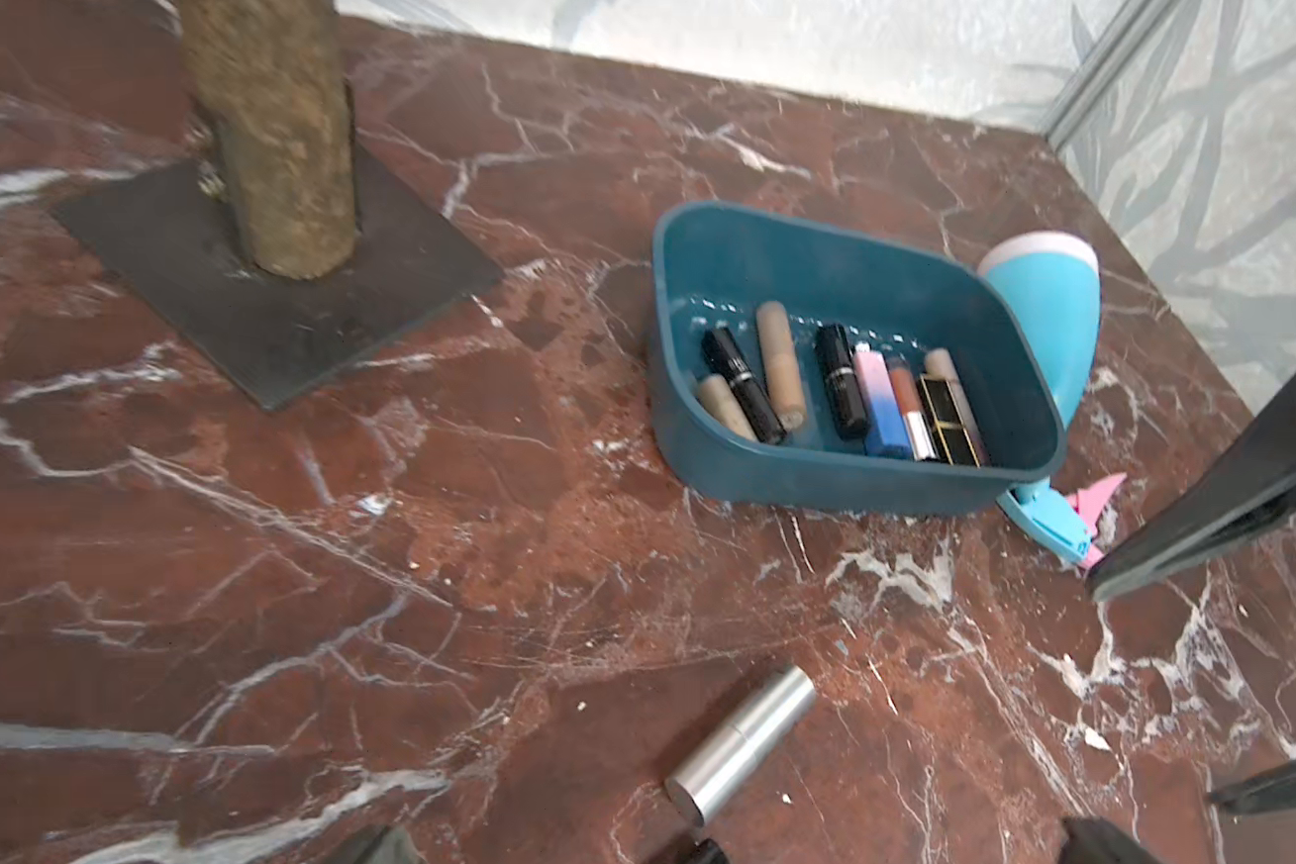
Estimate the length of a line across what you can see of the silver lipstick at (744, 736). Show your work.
Real size ~ 7.4 cm
Opposite edges: (687, 803), (801, 670)
Size in pixels = sqrt((801 - 687)**2 + (803 - 670)**2) = 175 px
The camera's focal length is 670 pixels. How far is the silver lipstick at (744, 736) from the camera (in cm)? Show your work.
Distance from the camera = focal length * real size / size in pixels = 670 * 7.4 / 175 = 28.3 cm
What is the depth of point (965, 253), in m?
0.587
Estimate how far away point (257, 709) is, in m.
0.242
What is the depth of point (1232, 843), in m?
0.368
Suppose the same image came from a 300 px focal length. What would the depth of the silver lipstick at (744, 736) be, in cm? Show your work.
Distance from the camera = focal length * real size / size in pixels = 300 * 7.4 / 175 = 12.7 cm
